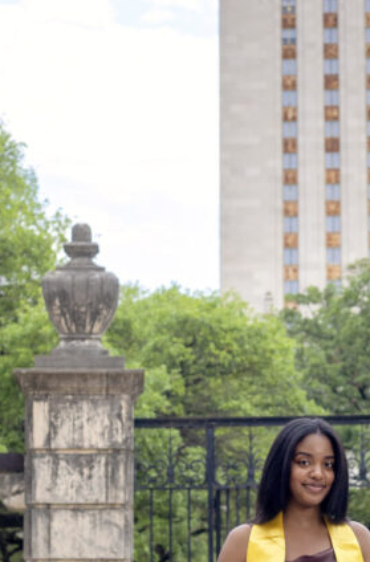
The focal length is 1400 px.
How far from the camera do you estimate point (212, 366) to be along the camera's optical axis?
26839 mm

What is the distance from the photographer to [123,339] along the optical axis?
25.4m

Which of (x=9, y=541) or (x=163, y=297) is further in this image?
(x=163, y=297)

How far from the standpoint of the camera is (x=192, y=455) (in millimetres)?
22216

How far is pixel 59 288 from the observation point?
1121 cm

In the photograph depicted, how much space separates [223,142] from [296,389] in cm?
5221

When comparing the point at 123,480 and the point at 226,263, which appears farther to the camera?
the point at 226,263

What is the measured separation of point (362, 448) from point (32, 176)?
17.4 meters

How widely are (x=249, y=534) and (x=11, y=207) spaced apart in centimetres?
2006

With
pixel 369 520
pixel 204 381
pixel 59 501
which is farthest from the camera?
pixel 204 381

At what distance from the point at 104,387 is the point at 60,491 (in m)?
0.87

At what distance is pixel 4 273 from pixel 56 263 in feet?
2.97

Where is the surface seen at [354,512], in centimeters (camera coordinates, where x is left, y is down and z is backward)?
(-222, 303, -1814)

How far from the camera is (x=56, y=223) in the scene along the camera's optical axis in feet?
86.1

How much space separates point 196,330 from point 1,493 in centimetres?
1583

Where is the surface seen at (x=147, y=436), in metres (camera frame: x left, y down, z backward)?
(0.57, 2.39, -21.44)

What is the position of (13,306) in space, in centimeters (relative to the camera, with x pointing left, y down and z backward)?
(293, 45, -2428)

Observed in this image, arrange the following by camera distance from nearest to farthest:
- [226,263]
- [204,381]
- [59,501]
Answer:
[59,501], [204,381], [226,263]

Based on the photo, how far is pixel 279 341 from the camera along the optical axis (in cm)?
2816

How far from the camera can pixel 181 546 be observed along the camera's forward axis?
22.1 m

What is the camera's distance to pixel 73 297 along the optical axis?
11227 mm

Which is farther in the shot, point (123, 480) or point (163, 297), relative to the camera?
point (163, 297)

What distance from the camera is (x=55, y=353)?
1116 centimetres
